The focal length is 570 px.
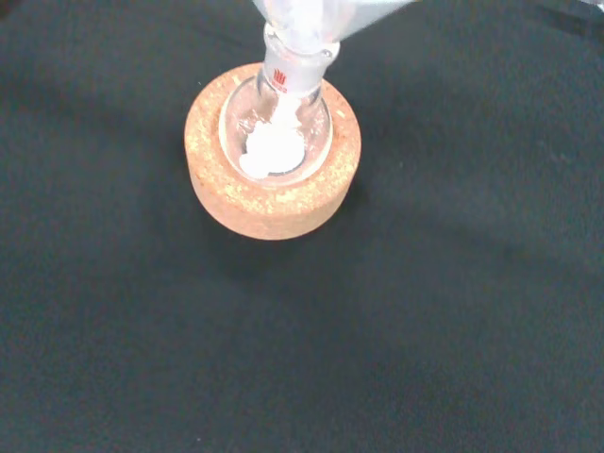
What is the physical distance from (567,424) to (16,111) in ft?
0.956

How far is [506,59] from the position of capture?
12.87 inches

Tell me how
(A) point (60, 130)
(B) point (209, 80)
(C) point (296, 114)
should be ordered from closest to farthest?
(C) point (296, 114) → (A) point (60, 130) → (B) point (209, 80)

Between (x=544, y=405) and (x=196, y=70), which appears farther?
(x=196, y=70)

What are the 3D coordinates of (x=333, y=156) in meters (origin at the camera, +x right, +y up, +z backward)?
(0.013, 0.032, -0.255)

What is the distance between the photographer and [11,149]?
0.889ft

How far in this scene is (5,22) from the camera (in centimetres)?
29.6

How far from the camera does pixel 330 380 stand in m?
0.250

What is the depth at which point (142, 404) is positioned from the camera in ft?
0.779

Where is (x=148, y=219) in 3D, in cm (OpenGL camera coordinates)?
(-7.2, 0.4, -26.7)

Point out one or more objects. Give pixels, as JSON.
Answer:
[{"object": "cork ring", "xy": [275, 203]}]

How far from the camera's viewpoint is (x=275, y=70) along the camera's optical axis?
205 mm

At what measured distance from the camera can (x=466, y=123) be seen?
308 millimetres

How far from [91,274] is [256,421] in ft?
0.315

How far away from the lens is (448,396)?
0.254 m

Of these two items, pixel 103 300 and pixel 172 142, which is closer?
pixel 103 300

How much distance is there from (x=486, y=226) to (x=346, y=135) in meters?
0.086

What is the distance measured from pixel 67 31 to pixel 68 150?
0.227 ft
